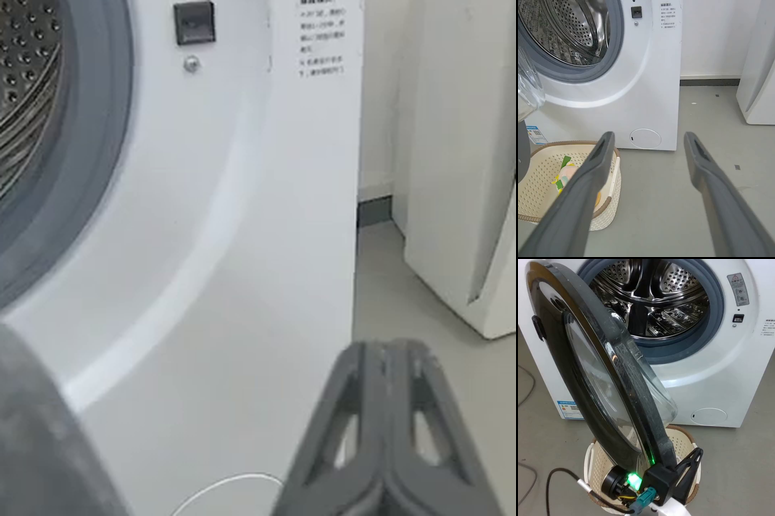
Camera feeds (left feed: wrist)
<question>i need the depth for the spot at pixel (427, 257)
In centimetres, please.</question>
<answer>105.6 centimetres</answer>
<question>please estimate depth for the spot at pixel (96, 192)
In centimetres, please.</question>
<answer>47.8 centimetres</answer>
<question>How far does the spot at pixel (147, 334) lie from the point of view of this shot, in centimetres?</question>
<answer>52.1 centimetres</answer>
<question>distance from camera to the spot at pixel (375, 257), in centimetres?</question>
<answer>113.5 centimetres</answer>
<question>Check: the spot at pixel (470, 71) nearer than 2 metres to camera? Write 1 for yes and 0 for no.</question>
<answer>1</answer>
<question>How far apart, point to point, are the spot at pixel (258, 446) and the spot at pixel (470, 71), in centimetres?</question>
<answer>50.4 centimetres</answer>
